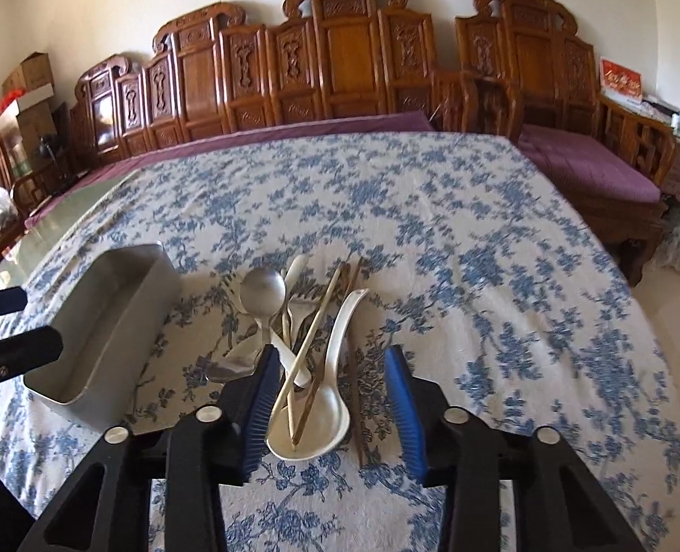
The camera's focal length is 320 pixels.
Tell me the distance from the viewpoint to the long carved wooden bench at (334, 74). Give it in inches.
Approximately 44.1 in.
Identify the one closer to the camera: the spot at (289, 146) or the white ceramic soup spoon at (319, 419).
the white ceramic soup spoon at (319, 419)
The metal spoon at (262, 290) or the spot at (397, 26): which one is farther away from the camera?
Looks like the spot at (397, 26).
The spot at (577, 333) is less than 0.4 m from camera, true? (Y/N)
Y
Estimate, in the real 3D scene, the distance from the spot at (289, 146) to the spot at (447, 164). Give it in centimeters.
Roughly 34.0 cm in a straight line.
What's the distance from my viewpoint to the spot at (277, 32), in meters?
Somewhere near 1.049 m.
